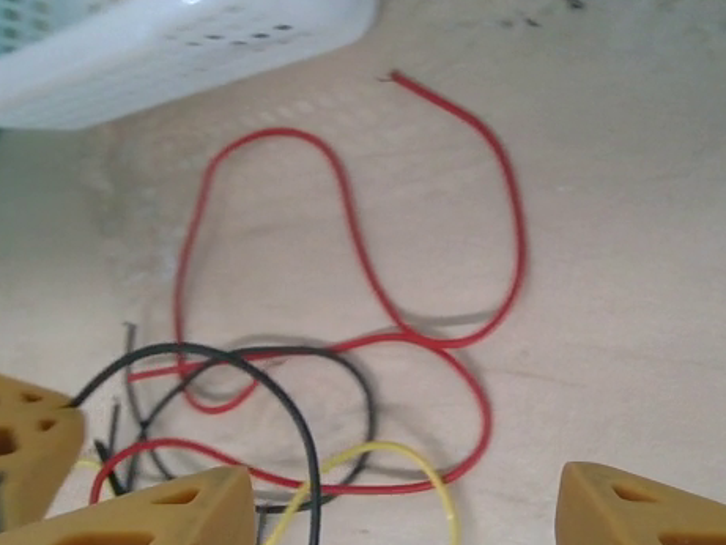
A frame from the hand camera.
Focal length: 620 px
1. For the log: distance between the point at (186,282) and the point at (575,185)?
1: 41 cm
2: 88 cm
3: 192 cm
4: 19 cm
4
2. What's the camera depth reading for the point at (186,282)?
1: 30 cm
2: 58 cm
1
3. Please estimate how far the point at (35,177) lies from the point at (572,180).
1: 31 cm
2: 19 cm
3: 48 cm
1
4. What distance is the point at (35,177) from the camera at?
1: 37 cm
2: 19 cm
1
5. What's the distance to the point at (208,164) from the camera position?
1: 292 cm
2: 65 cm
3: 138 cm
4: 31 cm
4
